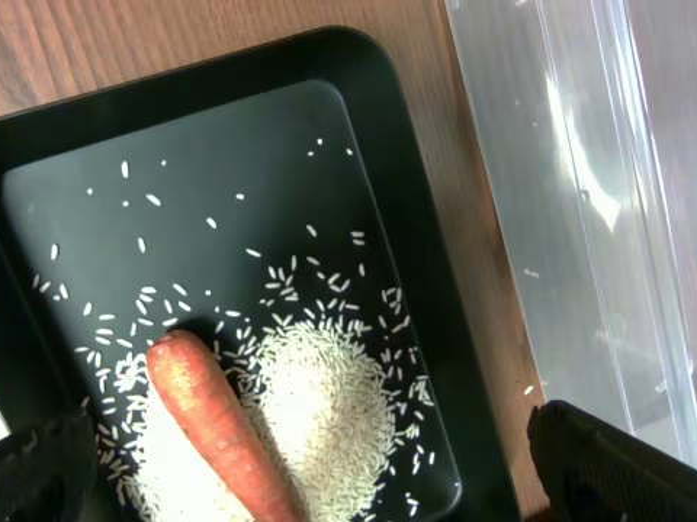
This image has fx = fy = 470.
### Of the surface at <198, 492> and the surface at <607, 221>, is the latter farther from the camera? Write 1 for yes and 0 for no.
0

